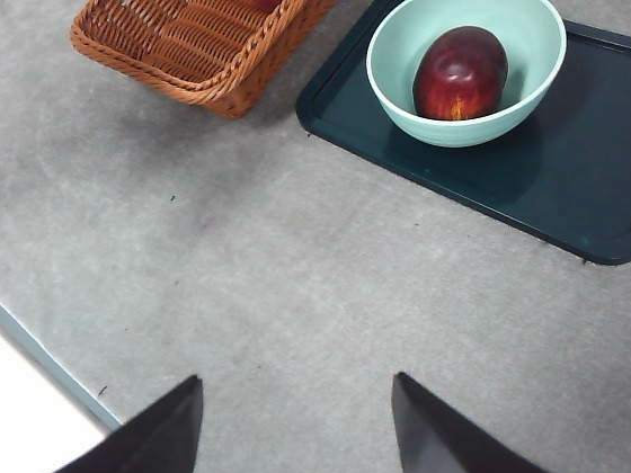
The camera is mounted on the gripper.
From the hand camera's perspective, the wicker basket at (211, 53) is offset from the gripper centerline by 8.7 cm up.
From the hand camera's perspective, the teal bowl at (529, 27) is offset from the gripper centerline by 9.8 cm up.
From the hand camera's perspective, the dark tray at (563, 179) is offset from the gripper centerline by 0.7 cm up.
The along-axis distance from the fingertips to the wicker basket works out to 39.9 cm.
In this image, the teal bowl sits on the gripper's right.
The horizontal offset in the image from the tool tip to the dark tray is 17.1 cm to the right.
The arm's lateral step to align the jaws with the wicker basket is 7.7 cm to the left.
